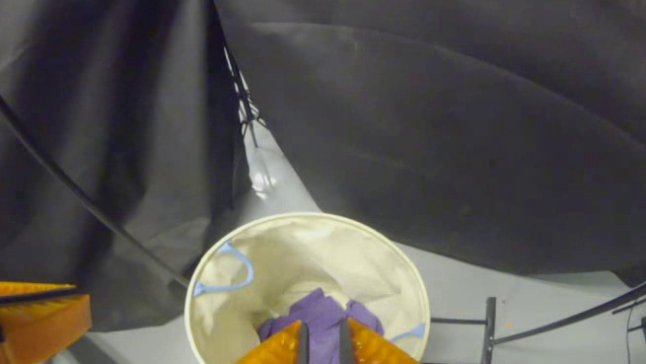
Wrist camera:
(1) Find the depth of point [292, 112]. (Unit: centimetres)
Solution: 71.9
(2) Tell me the distance from the camera to point [399, 90]. (Unit: centimetres)
Solution: 56.0
(3) distance camera point [151, 38]
(Unit: centimetres)
Solution: 51.4
